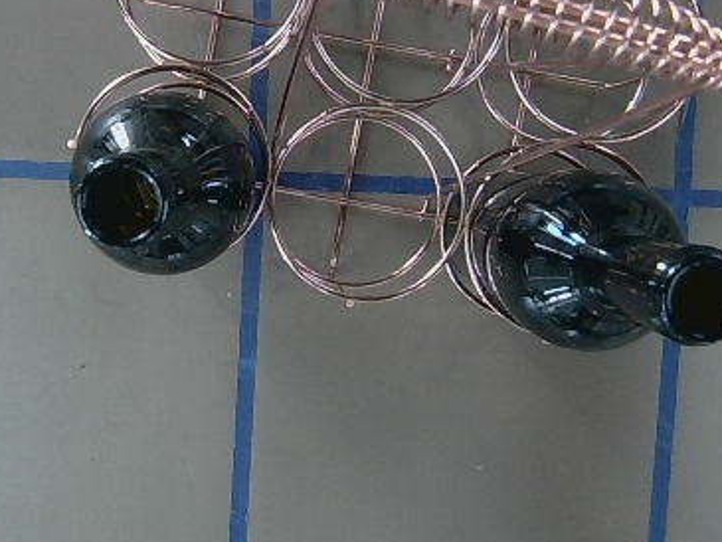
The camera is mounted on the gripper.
depth from camera for the point at (x=238, y=86)
Measure in m. Round it.
0.50
distance camera the point at (x=574, y=135)
Measure in m. Round it.
0.50
What's the range from the camera to the point at (x=44, y=525) in m? Round it.
0.51
Tell me how far into the scene the point at (x=501, y=10) sits, measured from the camera. Measure in m. Round it.
0.19
